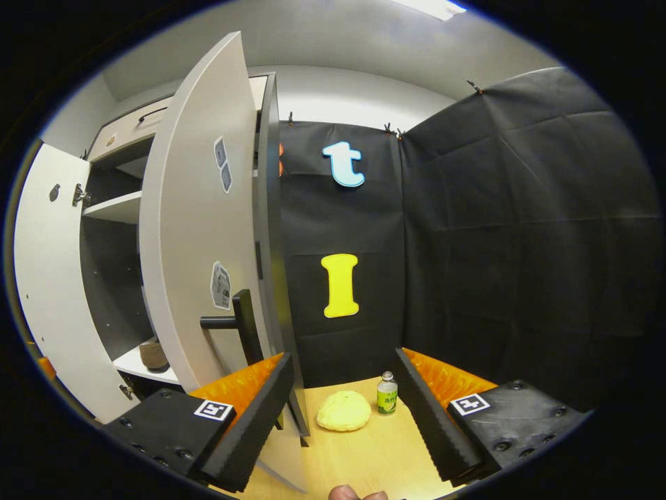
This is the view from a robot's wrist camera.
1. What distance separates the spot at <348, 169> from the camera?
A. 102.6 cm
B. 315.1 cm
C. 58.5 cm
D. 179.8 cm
A. 102.6 cm
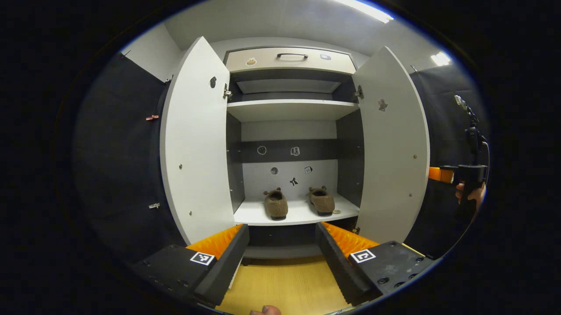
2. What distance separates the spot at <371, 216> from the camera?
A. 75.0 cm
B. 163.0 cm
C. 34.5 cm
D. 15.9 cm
C. 34.5 cm
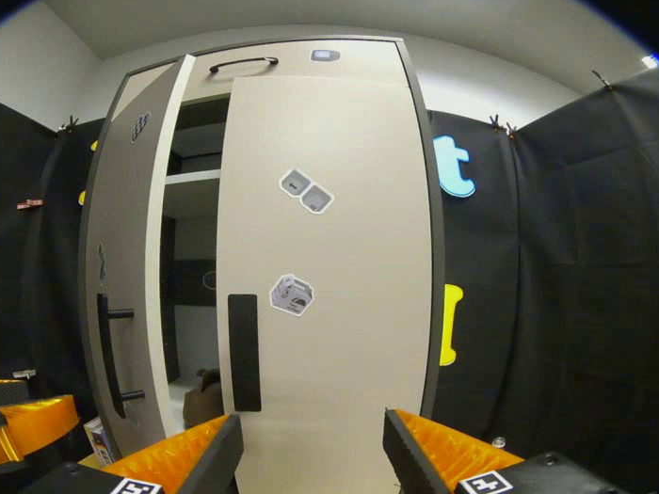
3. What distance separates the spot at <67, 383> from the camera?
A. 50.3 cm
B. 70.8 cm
A. 50.3 cm
